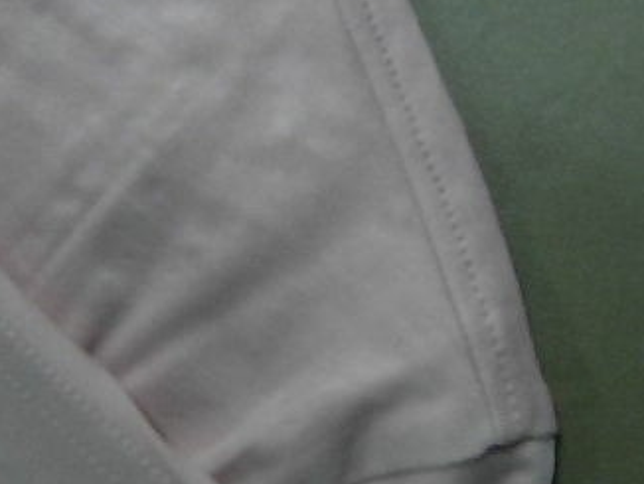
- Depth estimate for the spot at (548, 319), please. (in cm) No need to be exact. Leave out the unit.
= 15
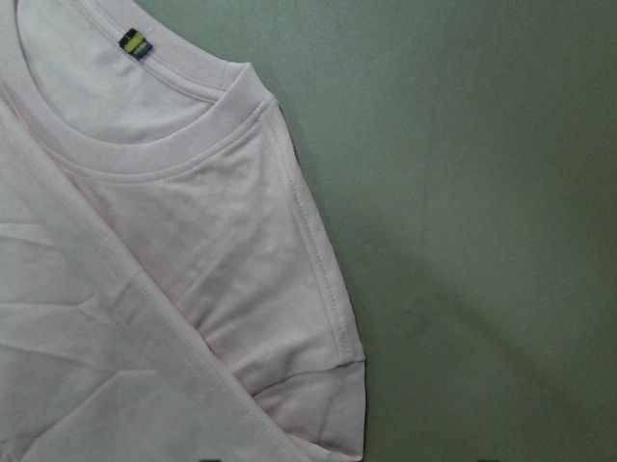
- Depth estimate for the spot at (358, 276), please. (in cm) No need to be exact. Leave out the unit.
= 21
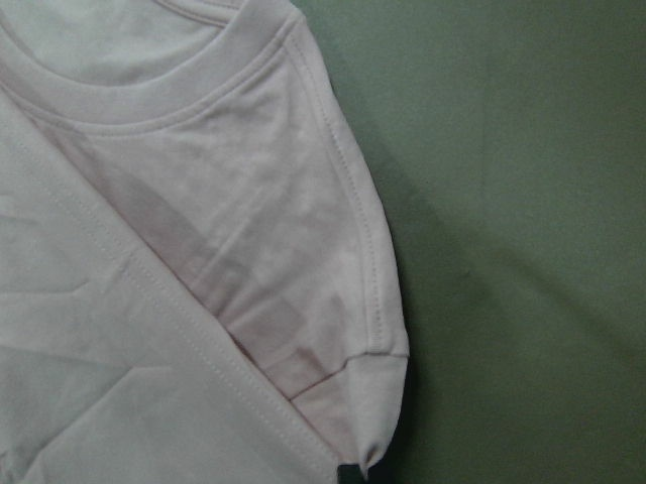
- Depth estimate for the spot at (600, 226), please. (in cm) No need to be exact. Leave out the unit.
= 17
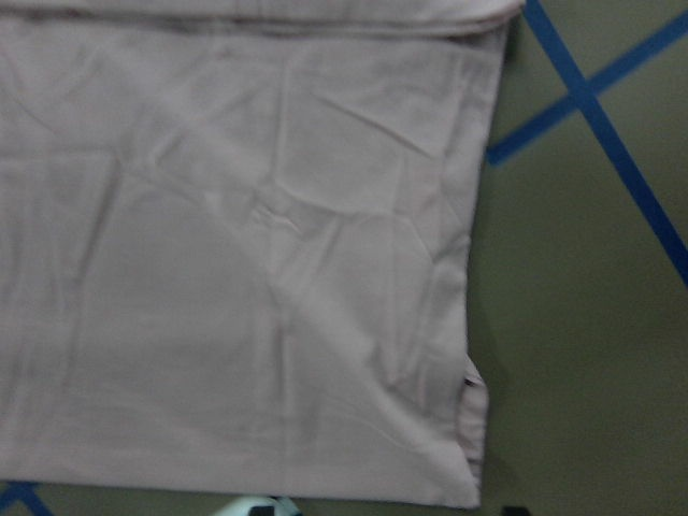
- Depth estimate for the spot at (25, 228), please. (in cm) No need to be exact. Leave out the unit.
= 27
